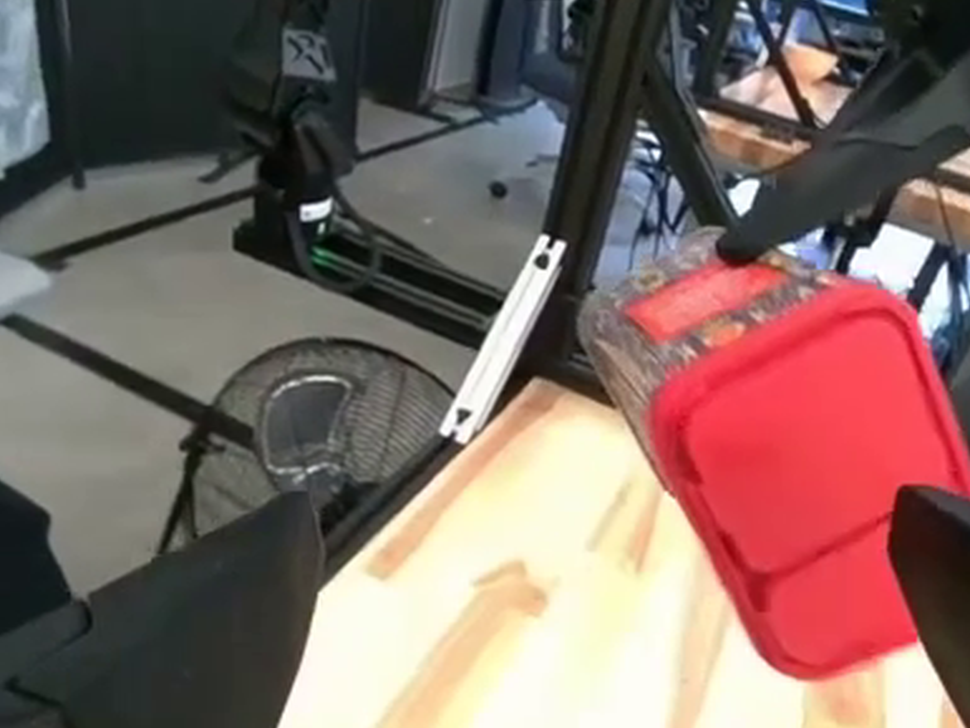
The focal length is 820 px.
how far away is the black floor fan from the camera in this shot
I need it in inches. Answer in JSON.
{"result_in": 45.7}

